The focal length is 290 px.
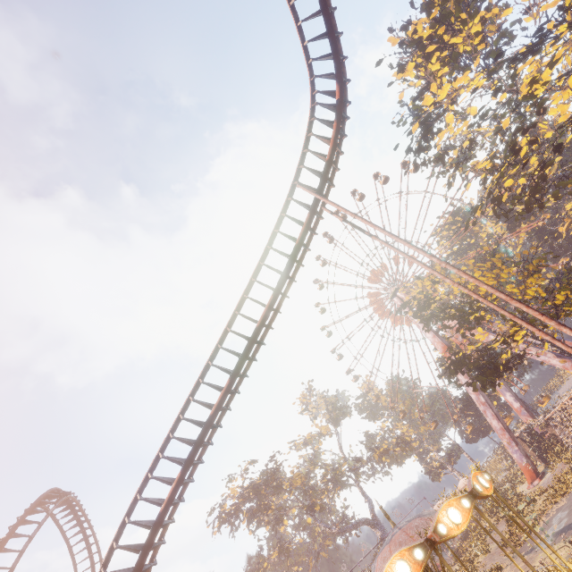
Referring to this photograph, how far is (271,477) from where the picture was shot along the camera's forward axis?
45.3 metres

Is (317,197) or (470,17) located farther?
(470,17)

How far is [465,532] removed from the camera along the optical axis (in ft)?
136

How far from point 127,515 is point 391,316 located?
48022mm

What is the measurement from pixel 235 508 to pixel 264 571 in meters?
11.2

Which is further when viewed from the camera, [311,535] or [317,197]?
[311,535]

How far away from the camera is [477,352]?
27.9 meters

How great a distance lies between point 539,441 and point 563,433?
2.89 metres

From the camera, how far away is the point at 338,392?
66.7 metres

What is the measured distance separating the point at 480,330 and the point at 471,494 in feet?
69.3

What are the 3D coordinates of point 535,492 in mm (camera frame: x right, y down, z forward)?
(24620, 20392, 28188)

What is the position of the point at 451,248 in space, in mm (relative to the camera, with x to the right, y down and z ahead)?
(40433, -9046, 69750)

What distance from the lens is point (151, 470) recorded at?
508 inches

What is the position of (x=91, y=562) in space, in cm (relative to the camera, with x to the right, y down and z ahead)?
(-1919, 2731, 2823)

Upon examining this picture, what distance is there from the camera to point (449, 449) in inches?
2692

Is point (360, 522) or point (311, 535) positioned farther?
point (311, 535)

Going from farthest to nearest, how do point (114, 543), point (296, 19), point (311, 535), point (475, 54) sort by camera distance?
1. point (311, 535)
2. point (475, 54)
3. point (296, 19)
4. point (114, 543)

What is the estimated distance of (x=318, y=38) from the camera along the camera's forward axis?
14.0 metres

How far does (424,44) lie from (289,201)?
2475cm

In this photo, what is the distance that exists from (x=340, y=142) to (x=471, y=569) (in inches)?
1400

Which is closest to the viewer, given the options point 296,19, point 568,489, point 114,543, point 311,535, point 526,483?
point 114,543

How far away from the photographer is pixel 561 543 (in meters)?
17.4

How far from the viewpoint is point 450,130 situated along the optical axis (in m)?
29.0
